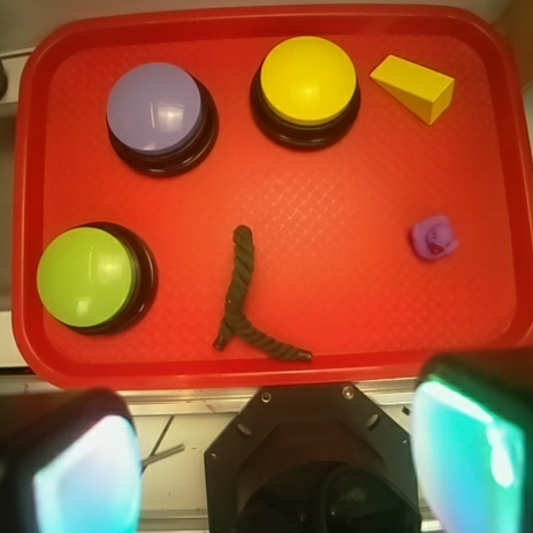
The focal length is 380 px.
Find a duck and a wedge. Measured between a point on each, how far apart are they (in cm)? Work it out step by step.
Duck: at (435, 238), depth ~ 31.1 cm
Wedge: at (415, 86), depth ~ 32.0 cm
Difference across the image ~ 13.3 cm
Depth difference = 32.0 - 31.1 = 0.9 cm
Straight-line distance = sqrt(difference across the image**2 + depth difference**2) = sqrt(13.3**2 + 0.9**2) = 13.3 cm
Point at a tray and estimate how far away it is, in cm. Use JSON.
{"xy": [334, 352], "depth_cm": 31.3}
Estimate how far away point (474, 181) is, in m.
0.33
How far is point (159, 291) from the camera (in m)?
0.32
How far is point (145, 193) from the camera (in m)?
0.33
